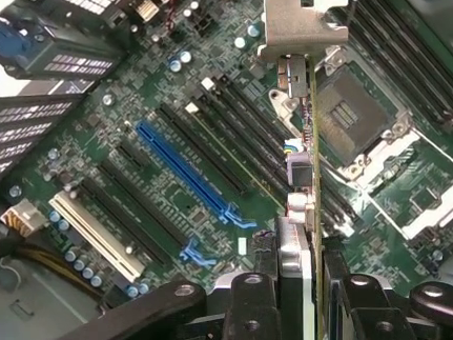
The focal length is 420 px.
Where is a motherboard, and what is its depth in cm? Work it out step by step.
Pixel: (165, 167)
Edge pixels: (127, 292), (412, 11)
Size in the image = √((412 − 127)² + (292 − 11)²) = 400 px
Real size ≈ 30.5 cm
Distance = focal length × real size ÷ size in the image = 420 × 30.5 ÷ 400 = 32.0 cm
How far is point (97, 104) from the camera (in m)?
0.308
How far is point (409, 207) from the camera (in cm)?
32.2
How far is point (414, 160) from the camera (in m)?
0.319
